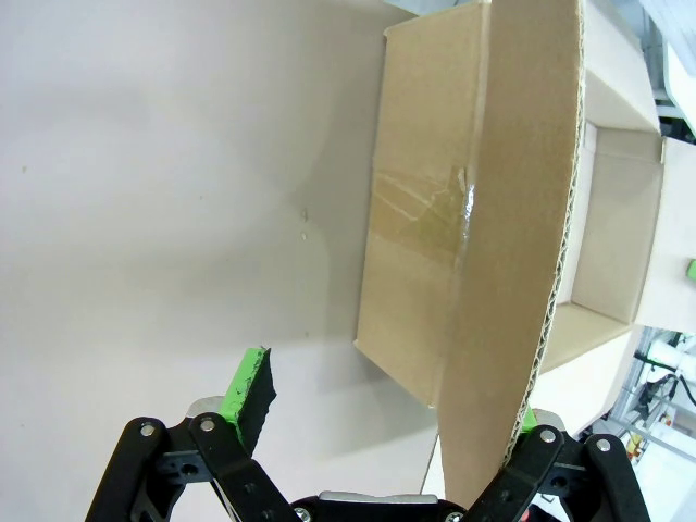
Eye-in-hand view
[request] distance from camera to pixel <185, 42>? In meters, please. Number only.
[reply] 0.203
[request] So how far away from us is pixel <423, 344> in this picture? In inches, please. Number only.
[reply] 9.5
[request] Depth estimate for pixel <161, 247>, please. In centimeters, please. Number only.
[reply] 23.2
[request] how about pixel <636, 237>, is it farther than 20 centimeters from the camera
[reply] Yes
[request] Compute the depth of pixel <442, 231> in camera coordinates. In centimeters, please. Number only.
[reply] 22.1
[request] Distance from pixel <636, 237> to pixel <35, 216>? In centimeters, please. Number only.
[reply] 58.5
